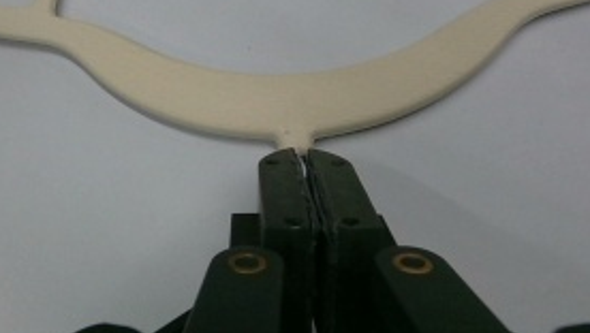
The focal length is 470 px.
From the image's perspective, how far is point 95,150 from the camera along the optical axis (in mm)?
120

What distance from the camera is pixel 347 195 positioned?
8.1 centimetres

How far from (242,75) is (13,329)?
0.083 m

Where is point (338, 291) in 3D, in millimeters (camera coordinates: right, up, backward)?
(7, -20, -74)

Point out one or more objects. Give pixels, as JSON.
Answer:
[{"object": "hanger", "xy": [278, 105]}]

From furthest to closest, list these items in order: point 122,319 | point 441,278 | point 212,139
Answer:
point 212,139
point 122,319
point 441,278

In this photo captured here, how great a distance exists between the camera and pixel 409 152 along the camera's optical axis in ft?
0.389

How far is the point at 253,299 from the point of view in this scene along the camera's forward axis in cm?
6.0

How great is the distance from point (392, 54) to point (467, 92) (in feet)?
0.072

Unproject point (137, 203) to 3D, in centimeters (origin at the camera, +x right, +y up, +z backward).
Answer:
(-3.9, -0.9, -11.4)

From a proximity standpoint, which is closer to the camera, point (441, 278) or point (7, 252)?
point (441, 278)

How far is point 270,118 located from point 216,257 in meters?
0.056

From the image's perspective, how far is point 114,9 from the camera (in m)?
0.139

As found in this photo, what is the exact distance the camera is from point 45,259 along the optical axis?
0.355ft

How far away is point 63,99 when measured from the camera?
0.414ft

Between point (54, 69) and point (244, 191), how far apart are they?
0.072 m

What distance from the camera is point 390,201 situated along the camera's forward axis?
4.46 inches

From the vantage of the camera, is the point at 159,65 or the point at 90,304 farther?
the point at 159,65
